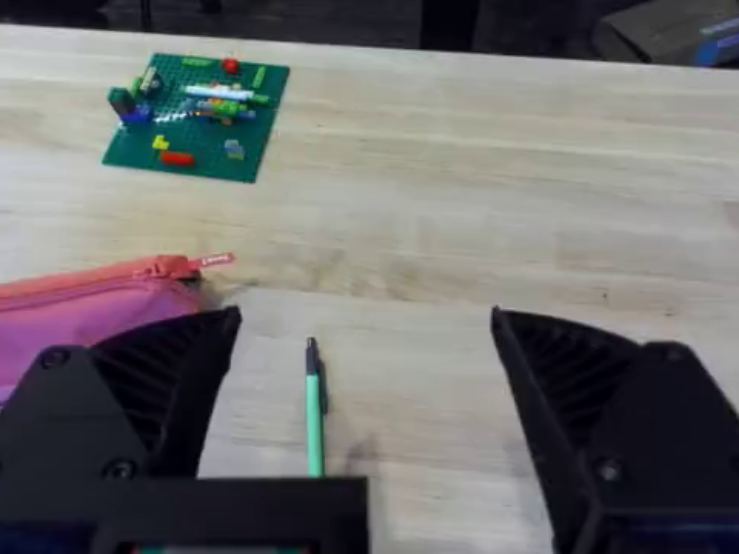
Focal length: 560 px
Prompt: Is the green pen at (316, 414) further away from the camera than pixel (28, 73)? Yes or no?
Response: No

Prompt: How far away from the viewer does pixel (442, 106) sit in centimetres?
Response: 59.9

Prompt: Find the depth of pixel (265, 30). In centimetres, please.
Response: 193.2

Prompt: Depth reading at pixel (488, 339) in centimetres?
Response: 48.1

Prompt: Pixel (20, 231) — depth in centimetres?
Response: 53.7

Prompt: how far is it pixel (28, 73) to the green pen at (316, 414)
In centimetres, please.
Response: 52.3

